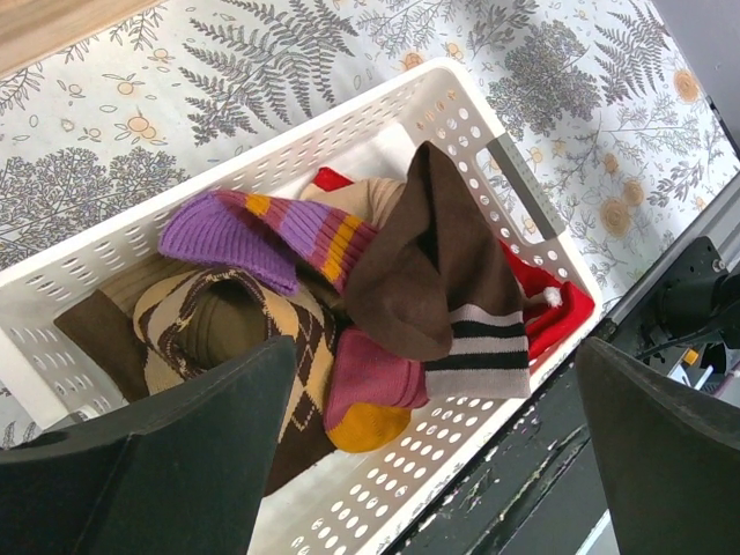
**Suppose the image were accidentally flipped left-to-right. On which side of centre would the floral cloth @ x=187, y=83 then be, right or left?**
right

**For someone behind the camera facing the same way, is the floral cloth @ x=187, y=83 on their left-hand side?**
yes

